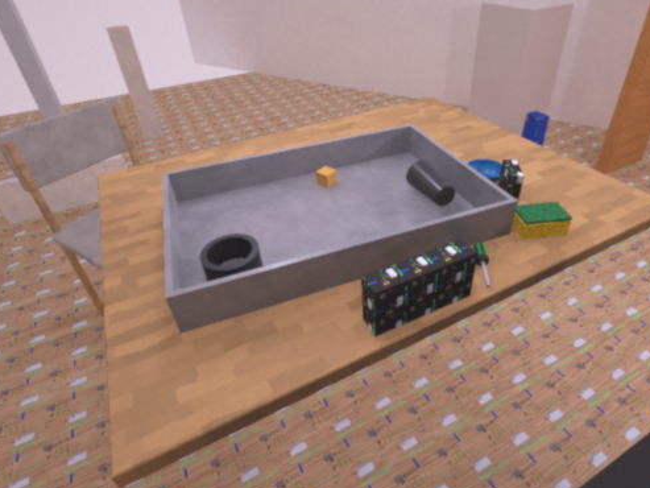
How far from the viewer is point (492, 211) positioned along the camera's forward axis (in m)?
0.710

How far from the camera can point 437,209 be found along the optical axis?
84.0 centimetres

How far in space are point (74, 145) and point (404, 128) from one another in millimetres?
1252

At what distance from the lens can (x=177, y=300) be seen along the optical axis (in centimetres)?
60.4

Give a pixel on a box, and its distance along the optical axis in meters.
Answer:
(510, 178), 0.773 meters

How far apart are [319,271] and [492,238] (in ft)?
1.107

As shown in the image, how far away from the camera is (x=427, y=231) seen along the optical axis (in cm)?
68.6

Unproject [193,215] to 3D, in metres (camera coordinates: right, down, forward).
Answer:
(-0.278, -0.062, 0.891)

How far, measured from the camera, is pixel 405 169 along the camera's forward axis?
982 millimetres

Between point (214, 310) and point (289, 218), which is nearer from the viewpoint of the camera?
point (214, 310)

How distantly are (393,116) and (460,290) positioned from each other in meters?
0.787

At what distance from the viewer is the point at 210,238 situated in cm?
82.3

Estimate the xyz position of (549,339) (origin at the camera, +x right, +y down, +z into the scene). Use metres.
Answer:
(0.878, 0.372, 1.583)

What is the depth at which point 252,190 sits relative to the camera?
956 mm

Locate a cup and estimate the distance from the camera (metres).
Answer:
(430,182), 0.824 metres

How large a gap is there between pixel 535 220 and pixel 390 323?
1.141ft

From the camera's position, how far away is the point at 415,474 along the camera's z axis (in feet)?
4.141
